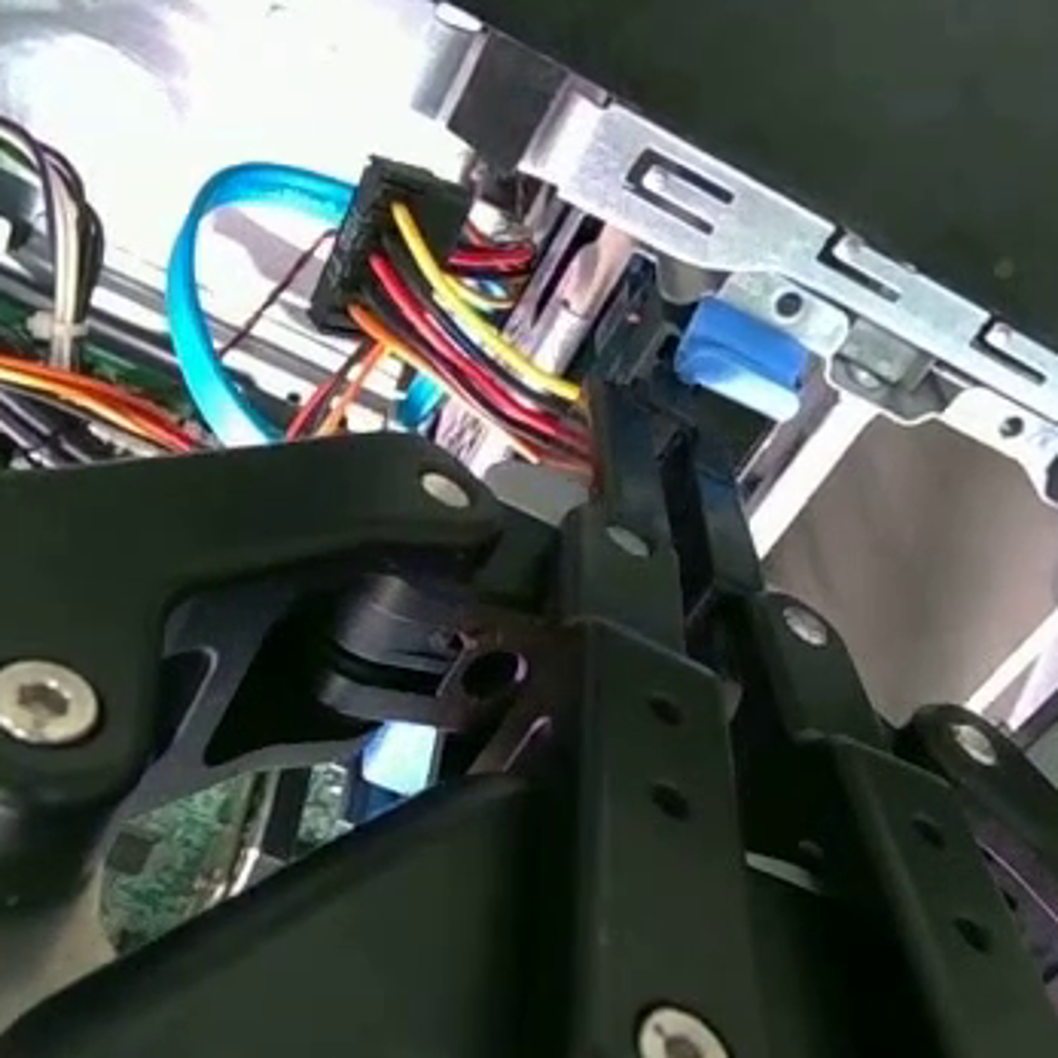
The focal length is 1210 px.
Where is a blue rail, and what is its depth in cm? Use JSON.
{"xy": [739, 358], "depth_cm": 15.2}
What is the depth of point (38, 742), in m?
0.069
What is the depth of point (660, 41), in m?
0.121
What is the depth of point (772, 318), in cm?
15.2
